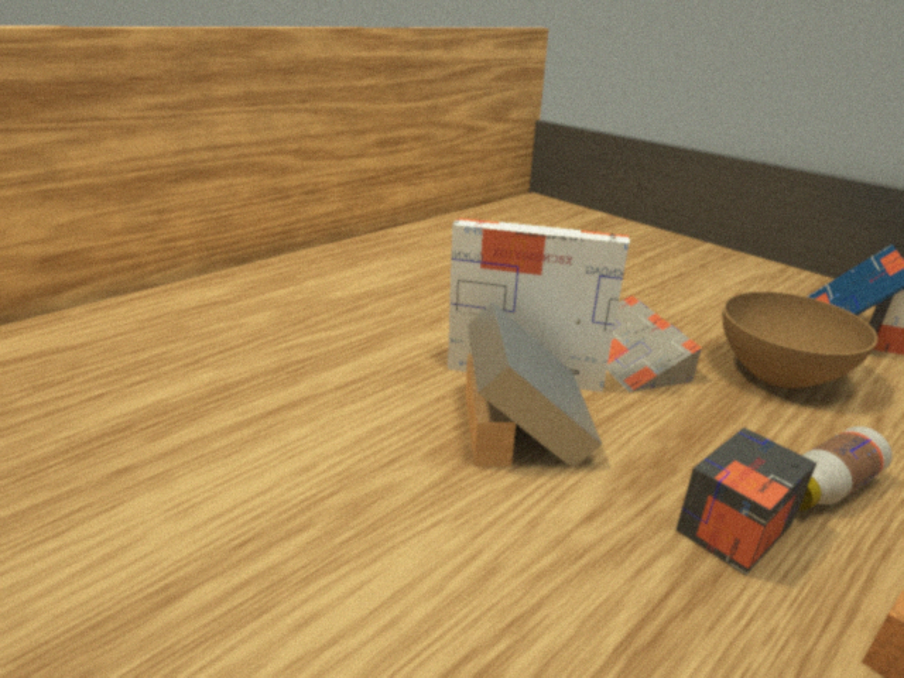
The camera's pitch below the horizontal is 29°.
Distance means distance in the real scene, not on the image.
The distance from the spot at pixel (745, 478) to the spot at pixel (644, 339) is 11.2 in.
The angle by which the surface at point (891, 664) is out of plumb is 0°.
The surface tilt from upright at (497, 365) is 42°.
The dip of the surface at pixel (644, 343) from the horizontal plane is 29°.
